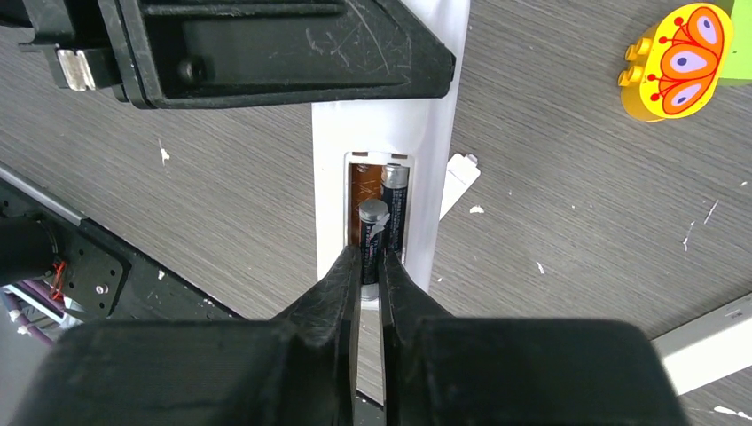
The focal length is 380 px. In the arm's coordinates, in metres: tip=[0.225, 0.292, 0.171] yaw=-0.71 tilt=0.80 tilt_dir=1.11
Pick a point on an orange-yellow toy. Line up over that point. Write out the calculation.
Orange-yellow toy: pixel (669, 77)
Spot straight below the gripper: (370, 257)
Offset right in the picture ≈ 0.148 m
Offset up in the picture ≈ 0.089 m
Picture right, in the arm's axes = (cos(yaw), sin(yaw)) = (cos(-0.71), sin(-0.71)) = (0.758, -0.652)
Picture up, in the arm's axes = (-sin(yaw), cos(yaw)) = (0.652, 0.758)
Move = offset right · picture right + offset up · picture up = 0.148 · (0.758, -0.652) + 0.089 · (0.652, 0.758) = (0.170, -0.029) m
Target = tip + move = (0.225, 0.292) + (0.170, -0.029) = (0.395, 0.263) m
Length of the move = √(0.170² + (-0.029)²) = 0.172 m
Lined up before the move (within 0.02 m)? 0.172 ≥ 0.02, so no
